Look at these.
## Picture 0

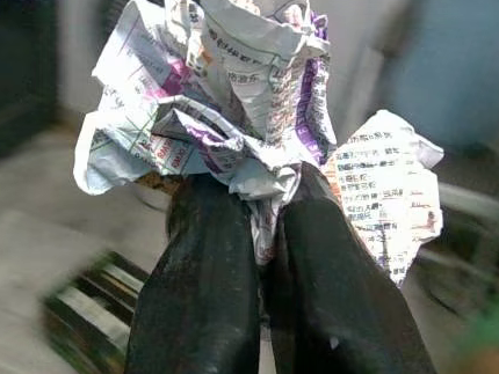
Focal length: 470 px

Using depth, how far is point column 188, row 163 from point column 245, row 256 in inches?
Approximately 0.9in.
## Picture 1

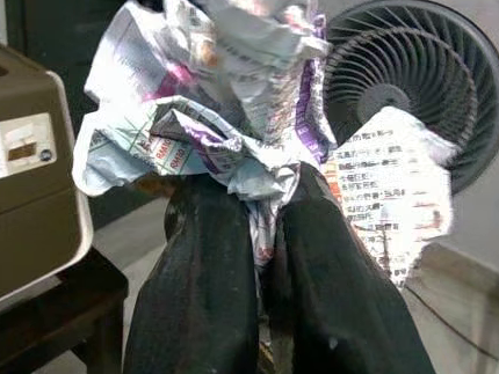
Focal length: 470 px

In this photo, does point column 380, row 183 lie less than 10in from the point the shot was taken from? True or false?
True.
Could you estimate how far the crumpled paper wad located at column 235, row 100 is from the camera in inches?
Approximately 3.1in.
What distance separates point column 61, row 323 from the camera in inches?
Approximately 21.0in.
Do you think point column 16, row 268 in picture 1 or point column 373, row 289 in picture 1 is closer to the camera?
Point column 373, row 289 in picture 1.
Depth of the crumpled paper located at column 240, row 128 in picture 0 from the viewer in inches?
Approximately 3.1in.
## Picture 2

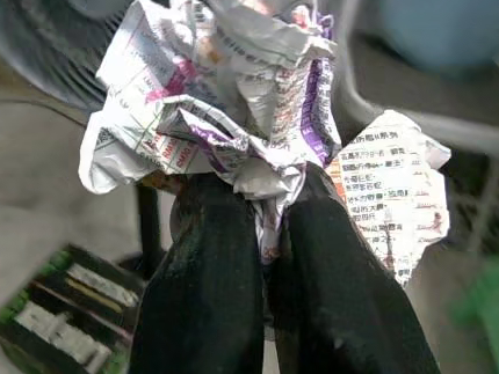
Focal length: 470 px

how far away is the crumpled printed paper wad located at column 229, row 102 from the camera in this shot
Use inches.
Approximately 3.1in.
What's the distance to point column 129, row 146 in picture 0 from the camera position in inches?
Approximately 3.0in.
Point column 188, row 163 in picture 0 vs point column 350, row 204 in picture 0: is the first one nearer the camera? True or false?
True.
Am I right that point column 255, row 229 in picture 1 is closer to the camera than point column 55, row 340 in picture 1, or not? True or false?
True.
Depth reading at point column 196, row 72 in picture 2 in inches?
Approximately 3.2in.
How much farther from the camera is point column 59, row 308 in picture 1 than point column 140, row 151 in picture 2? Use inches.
18.4in.
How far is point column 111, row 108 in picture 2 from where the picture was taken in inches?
Approximately 3.2in.
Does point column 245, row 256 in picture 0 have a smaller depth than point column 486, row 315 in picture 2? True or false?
True.
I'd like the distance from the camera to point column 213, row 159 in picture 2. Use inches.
Approximately 3.0in.
